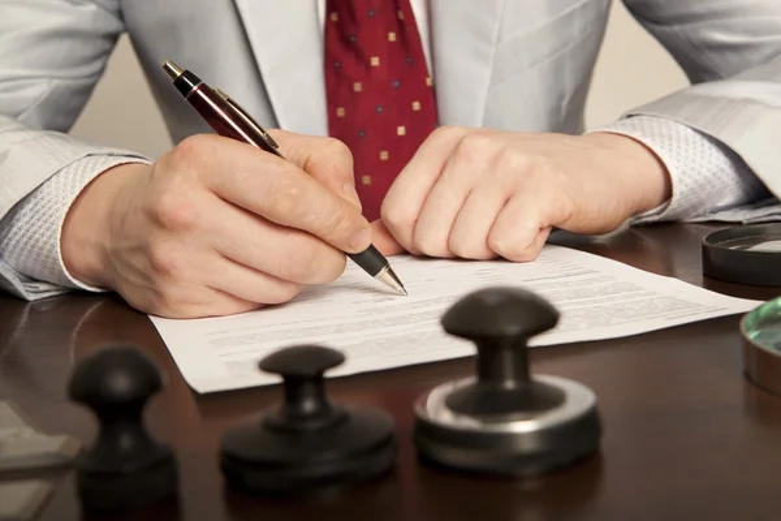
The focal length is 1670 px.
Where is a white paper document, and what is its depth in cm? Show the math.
Location: (417, 313)
Edge pixels: (167, 344), (755, 302)
Size in pixels = √((755 − 167)² + (344 − 302)²) = 589 px
Actual size ≈ 24.2 cm
Distance from the camera = focal length × actual size ÷ size in pixels = 1670 × 24.2 ÷ 589 = 68.6 cm
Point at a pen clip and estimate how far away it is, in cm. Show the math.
Location: (246, 117)
Edge pixels: (212, 87), (277, 147)
Size in pixels = √((277 − 212)² + (147 − 87)²) = 88 px
Actual size ≈ 4.0 cm
Distance from the camera = focal length × actual size ÷ size in pixels = 1670 × 4.0 ÷ 88 = 75.9 cm
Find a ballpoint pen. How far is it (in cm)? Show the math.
Location: (259, 138)
Edge pixels: (168, 60), (405, 292)
Size in pixels = √((405 − 168)² + (292 − 60)²) = 332 px
Actual size ≈ 14.7 cm
Distance from the camera = focal length × actual size ÷ size in pixels = 1670 × 14.7 ÷ 332 = 73.9 cm
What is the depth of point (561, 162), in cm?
84.0
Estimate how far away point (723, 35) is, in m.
1.068
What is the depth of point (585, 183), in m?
0.836
